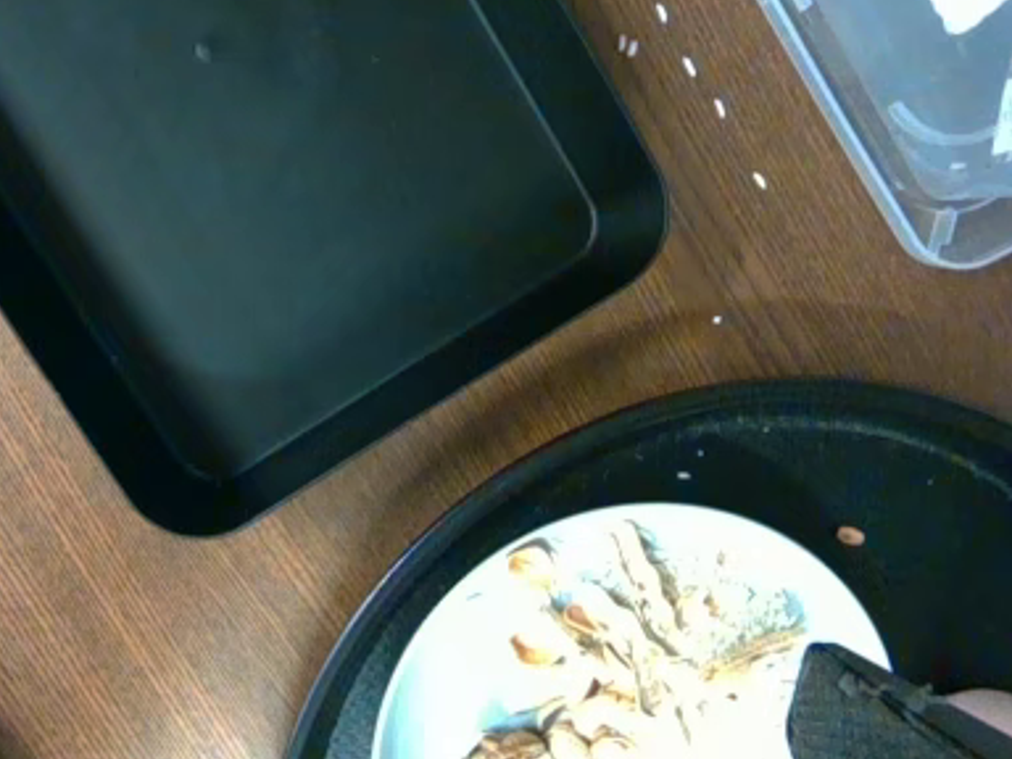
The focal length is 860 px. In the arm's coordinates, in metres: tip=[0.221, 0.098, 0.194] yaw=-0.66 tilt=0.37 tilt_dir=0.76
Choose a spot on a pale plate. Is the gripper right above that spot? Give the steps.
Pale plate: at (454, 694)
Spot straight below the gripper: (347, 443)
Error right in the image ≈ 0.038 m
Error up in the image ≈ -0.091 m
Image right, in the arm's axes = (cos(yaw), sin(yaw)) = (cos(-0.66), sin(-0.66)) = (0.790, -0.613)
Image up, in the arm's axes = (-sin(yaw), cos(yaw)) = (0.613, 0.790)
Move = error right · image right + error up · image up = 0.038 · (0.790, -0.613) + (-0.091) · (0.613, 0.790) = (-0.026, -0.095) m
New position = tip + move = (0.221, 0.098) + (-0.026, -0.095) = (0.195, 0.003) m
Length of the move = √((-0.026)² + (-0.095)²) = 0.098 m
Lined up (within 0.02 m)? 0.098 ≥ 0.02, so no
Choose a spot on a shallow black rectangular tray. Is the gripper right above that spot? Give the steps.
Shallow black rectangular tray: at (256, 127)
Spot straight below the gripper: (347, 443)
Error right in the image ≈ -0.030 m
Error up in the image ≈ 0.104 m
Image right, in the arm's axes = (cos(yaw), sin(yaw)) = (cos(-0.66), sin(-0.66)) = (0.790, -0.613)
Image up, in the arm's axes = (-sin(yaw), cos(yaw)) = (0.613, 0.790)
Move = error right · image right + error up · image up = -0.030 · (0.790, -0.613) + 0.104 · (0.613, 0.790) = (0.040, 0.101) m
New position = tip + move = (0.221, 0.098) + (0.040, 0.101) = (0.261, 0.199) m
Length of the move = √(0.040² + 0.101²) = 0.109 m
Lined up (within 0.02 m)? 0.109 ≥ 0.02, so no
